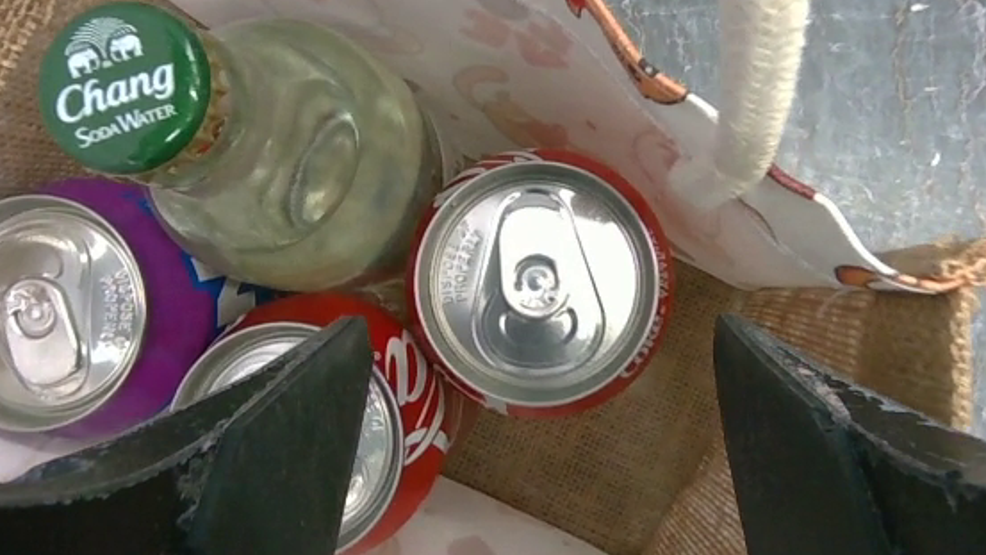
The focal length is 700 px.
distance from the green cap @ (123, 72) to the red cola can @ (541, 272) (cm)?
Approx. 8.6 cm.
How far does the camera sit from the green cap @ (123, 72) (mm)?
Approx. 103 mm.
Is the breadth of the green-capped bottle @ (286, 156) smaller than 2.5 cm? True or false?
False.
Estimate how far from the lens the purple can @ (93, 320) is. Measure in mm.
Approx. 157 mm.
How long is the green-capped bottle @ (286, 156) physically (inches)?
Approx. 3.1 in.
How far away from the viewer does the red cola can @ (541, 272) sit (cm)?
Approx. 15.3 cm.
